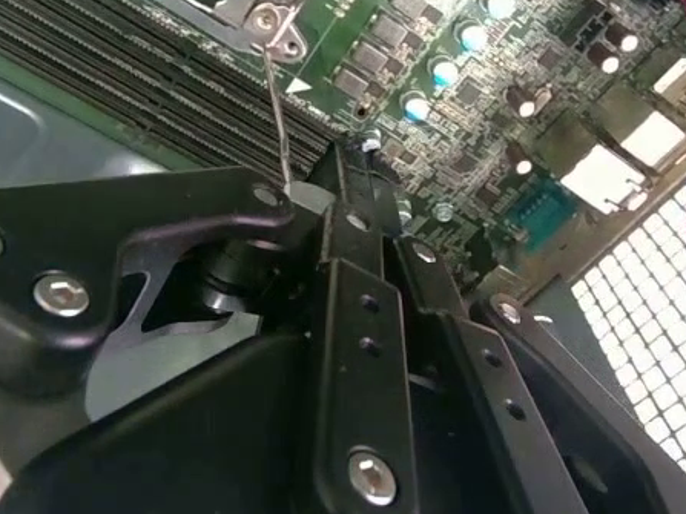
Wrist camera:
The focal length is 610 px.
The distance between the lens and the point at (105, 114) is 20.4 centimeters.
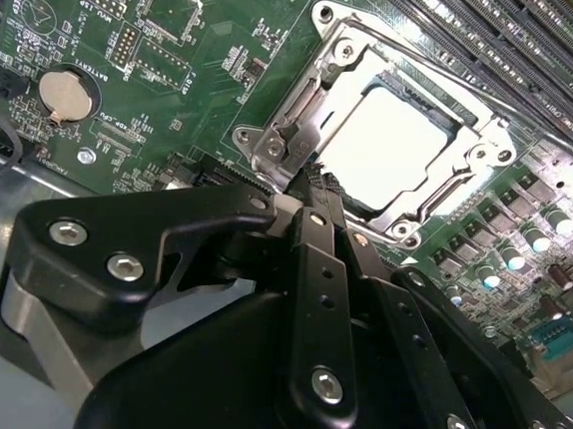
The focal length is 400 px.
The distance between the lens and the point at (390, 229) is 18.2 centimeters.
